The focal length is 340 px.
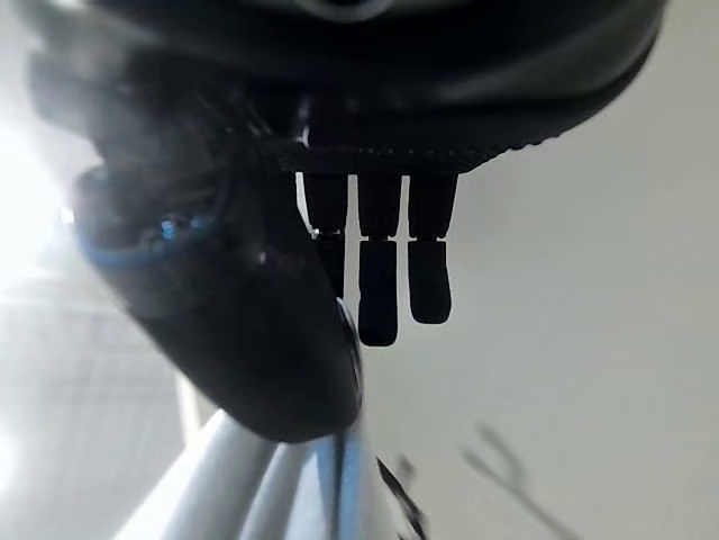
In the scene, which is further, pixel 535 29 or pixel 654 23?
pixel 654 23

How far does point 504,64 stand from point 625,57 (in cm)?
5.9

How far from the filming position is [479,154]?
0.10 meters

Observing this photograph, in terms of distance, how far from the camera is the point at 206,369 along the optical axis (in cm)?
7.0

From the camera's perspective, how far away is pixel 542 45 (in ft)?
0.21

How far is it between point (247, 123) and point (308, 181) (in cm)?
6.9

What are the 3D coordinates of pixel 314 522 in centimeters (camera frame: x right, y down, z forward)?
(-1.0, 5.5, 7.7)

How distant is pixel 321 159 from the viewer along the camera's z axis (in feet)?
0.30

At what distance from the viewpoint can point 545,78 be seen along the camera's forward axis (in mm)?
70

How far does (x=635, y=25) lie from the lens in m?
0.10

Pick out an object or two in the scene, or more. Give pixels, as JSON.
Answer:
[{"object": "cloth", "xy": [258, 483]}]

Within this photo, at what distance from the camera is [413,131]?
7.8 centimetres

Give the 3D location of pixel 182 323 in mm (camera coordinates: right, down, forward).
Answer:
(-33, 8, 64)

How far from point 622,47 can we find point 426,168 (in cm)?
5.9

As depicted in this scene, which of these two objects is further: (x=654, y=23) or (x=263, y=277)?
(x=654, y=23)

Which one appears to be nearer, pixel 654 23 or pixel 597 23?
pixel 597 23

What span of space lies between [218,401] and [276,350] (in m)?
0.02

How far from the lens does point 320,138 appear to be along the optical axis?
7.5 cm
